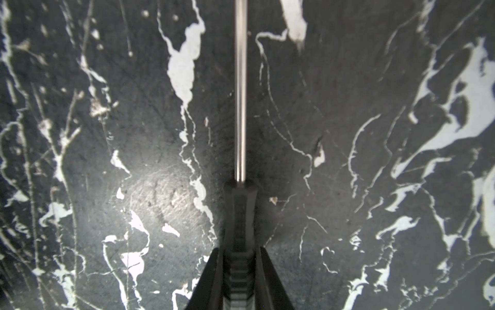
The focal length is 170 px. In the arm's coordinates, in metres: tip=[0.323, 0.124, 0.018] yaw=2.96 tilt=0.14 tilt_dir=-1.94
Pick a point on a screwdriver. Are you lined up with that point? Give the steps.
Screwdriver: pixel (240, 93)
Spot straight below the gripper: (241, 244)
Error right in the image: about -0.001 m
Error up in the image: about 0.078 m
Image right, in the arm's axes = (cos(yaw), sin(yaw)) = (cos(2.96), sin(2.96)) = (-0.984, 0.181)
Image up, in the arm's axes = (-sin(yaw), cos(yaw)) = (-0.181, -0.984)
Move = error right * image right + error up * image up = -0.001 * (-0.984, 0.181) + 0.078 * (-0.181, -0.984) = (-0.013, -0.077) m
Target = tip + move = (0.323, 0.124) + (-0.013, -0.077) = (0.310, 0.047) m
Distance to move = sqrt((-0.013)^2 + (-0.077)^2) = 0.078 m
Lined up (within 0.02 m)? 0.078 >= 0.02, so no
